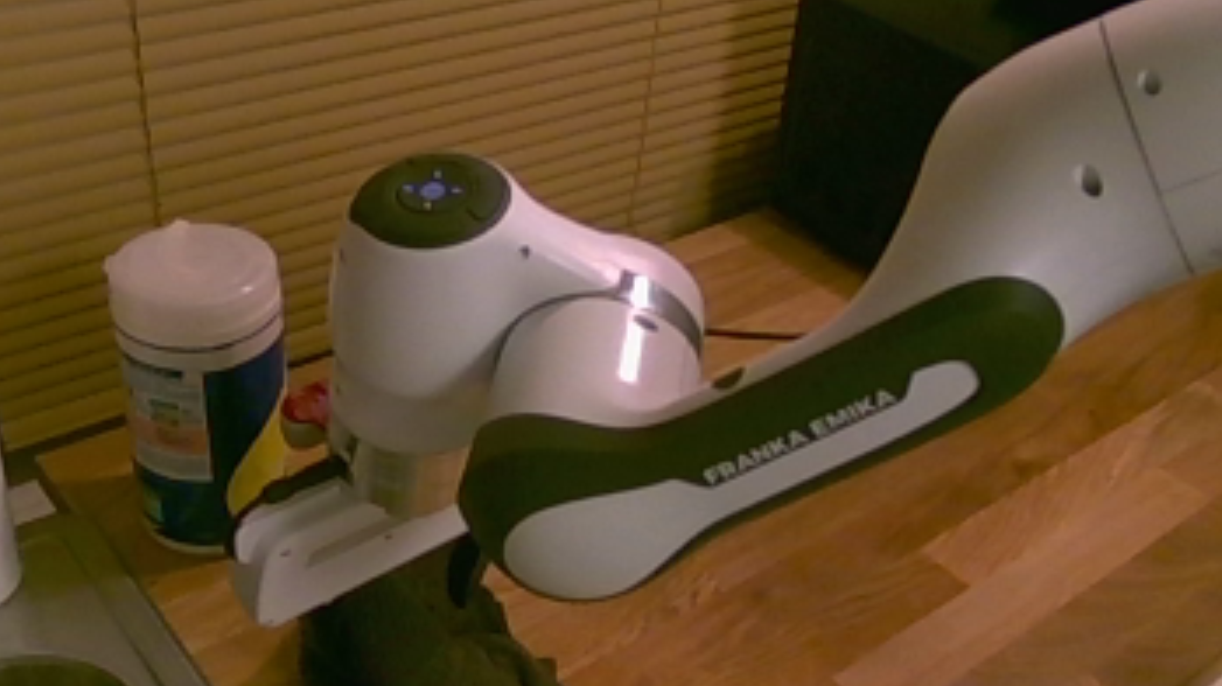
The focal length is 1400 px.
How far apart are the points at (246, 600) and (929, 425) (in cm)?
37.4
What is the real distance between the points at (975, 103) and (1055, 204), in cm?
6.0
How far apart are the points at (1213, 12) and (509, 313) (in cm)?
31.0
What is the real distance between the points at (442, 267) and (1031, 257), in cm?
24.0
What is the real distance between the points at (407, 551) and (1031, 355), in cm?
37.7
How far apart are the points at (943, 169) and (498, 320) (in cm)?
20.7
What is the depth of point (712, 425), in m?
0.546
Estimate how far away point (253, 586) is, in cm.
71.2
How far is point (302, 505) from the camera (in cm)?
70.3
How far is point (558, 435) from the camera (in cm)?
56.9
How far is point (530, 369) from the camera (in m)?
0.609
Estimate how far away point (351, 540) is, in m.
0.732
